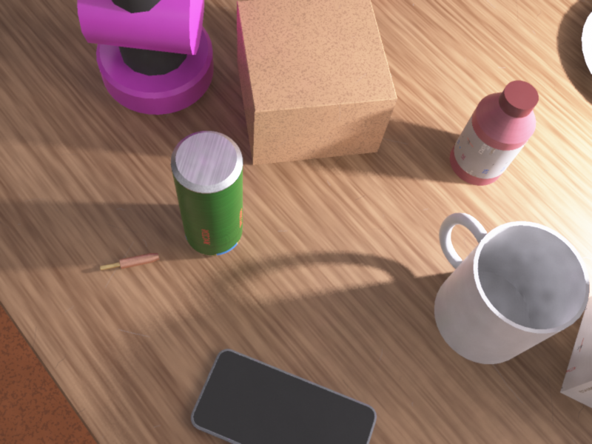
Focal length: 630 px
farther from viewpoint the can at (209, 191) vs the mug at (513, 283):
mug
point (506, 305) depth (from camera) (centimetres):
57.5
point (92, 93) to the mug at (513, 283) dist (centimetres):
45.2
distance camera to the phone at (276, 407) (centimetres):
51.9
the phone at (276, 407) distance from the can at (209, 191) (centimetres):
19.0
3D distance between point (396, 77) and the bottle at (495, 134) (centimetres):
16.0
